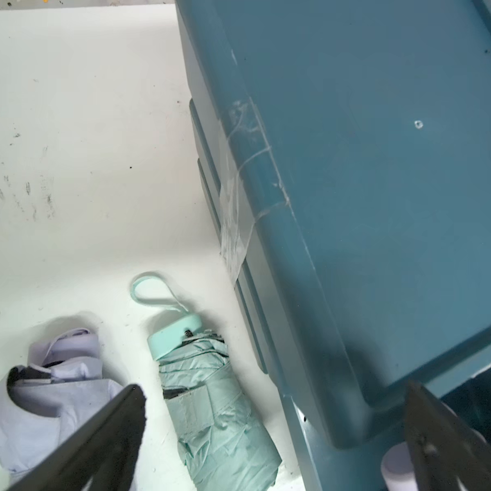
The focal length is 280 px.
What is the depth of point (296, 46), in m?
0.13
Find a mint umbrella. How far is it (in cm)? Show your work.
Location: (214, 399)
Endpoints: (166, 401), (231, 369)
Size in the image = sqrt((231 - 166)**2 + (401 - 369)**2) = 72 px
Real size ~ 6.5 cm
Depth = focal length * real size / size in the image = 280 * 6.5 / 72 = 25.3 cm
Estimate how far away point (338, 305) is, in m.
0.11
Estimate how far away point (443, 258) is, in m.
0.12
